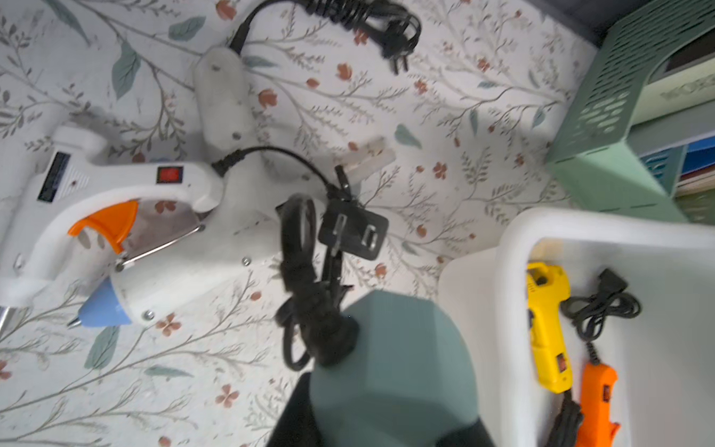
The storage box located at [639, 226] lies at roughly 26 centimetres from the camera.
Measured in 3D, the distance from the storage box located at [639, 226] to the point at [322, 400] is 30 centimetres.
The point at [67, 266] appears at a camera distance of 24 centimetres.
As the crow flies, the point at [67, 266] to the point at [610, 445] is 52 centimetres.
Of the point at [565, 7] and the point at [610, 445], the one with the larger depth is the point at [565, 7].
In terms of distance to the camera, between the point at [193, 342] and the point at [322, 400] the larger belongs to the point at [193, 342].
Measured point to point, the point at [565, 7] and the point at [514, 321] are 46 centimetres apart.
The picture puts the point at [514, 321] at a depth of 21 centimetres.
